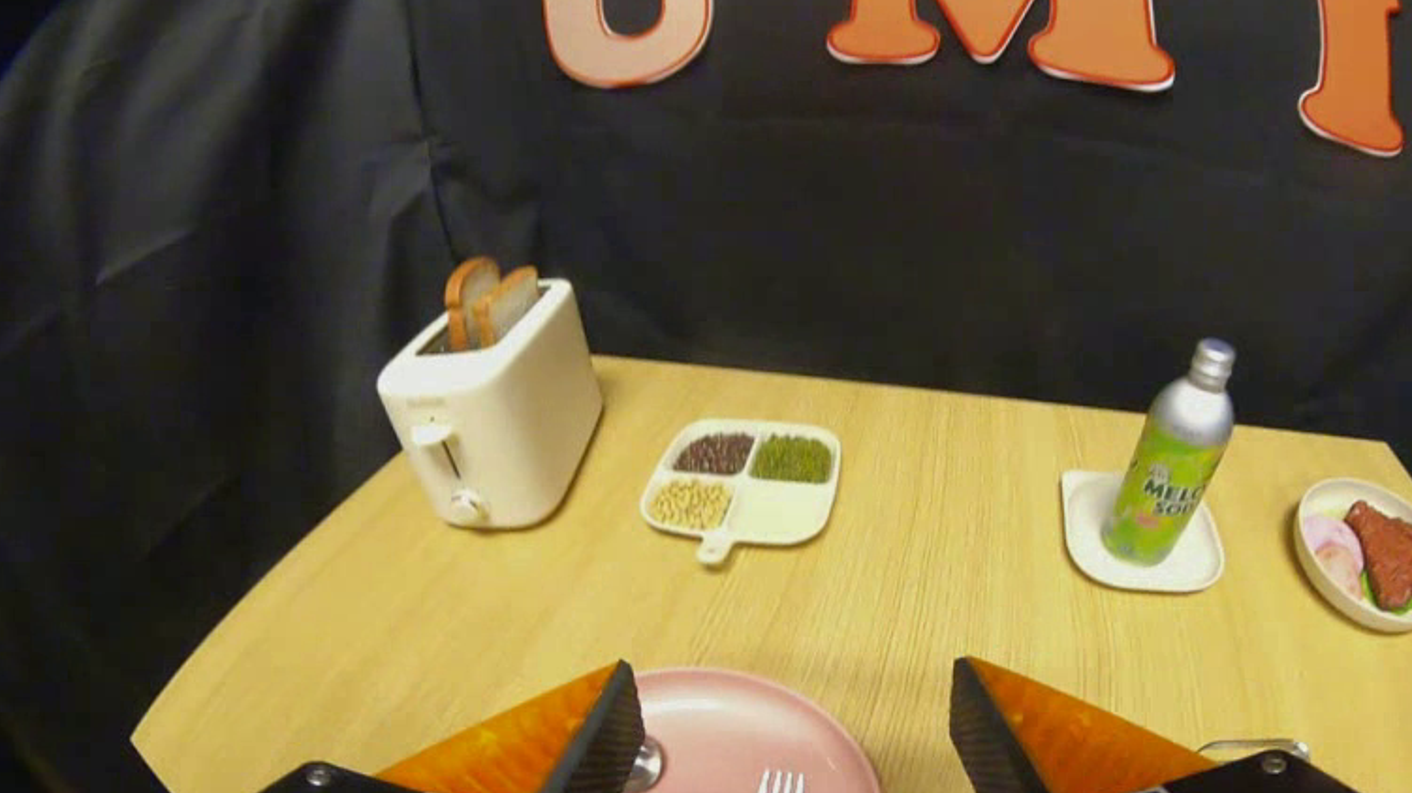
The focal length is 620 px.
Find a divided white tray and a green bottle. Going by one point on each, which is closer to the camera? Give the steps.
Divided white tray: pixel (784, 512), depth ≈ 49.3 cm
Green bottle: pixel (1176, 457), depth ≈ 35.9 cm
Compare the depths: 35.9 < 49.3
Answer: green bottle
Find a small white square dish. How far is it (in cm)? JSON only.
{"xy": [1185, 568], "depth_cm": 40.9}
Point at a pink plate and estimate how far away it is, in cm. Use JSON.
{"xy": [813, 792], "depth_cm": 27.9}
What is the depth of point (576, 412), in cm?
55.5
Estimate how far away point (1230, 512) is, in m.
0.466
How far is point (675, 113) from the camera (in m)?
0.638
